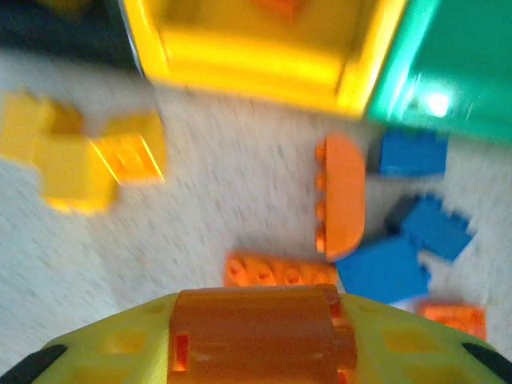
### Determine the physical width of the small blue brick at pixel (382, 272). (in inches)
1.5 inches

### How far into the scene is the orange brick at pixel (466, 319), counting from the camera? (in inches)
6.6 inches

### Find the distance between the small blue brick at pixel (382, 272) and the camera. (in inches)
6.2 inches

